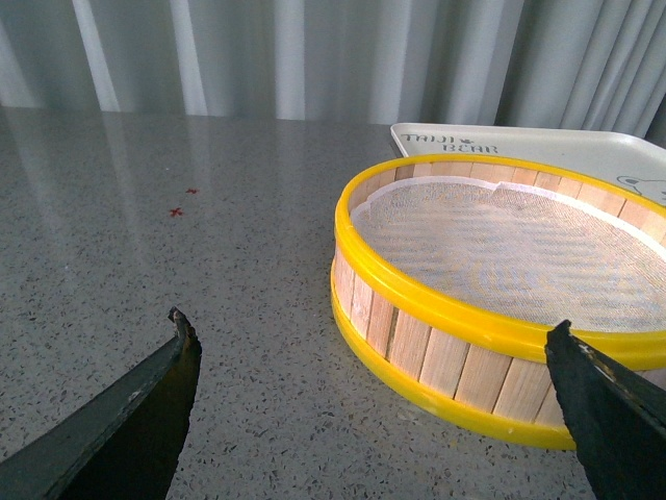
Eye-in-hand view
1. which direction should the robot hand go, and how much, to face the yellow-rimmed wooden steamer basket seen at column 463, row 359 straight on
Jog 5.0 cm right and 6.3 cm down.
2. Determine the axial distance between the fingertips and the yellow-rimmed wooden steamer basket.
6.0 cm or so.
